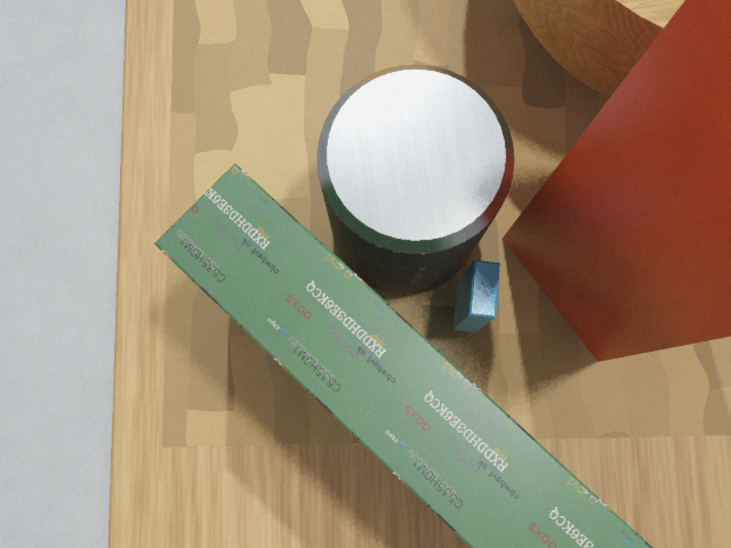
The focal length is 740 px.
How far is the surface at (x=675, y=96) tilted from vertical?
0°
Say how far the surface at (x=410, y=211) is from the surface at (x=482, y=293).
6.0 cm
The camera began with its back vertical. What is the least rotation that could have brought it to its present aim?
80°
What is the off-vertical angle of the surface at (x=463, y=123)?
90°
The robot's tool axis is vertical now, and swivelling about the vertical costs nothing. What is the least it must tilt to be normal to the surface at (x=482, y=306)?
0°
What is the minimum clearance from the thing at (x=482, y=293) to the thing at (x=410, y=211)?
0.4 cm
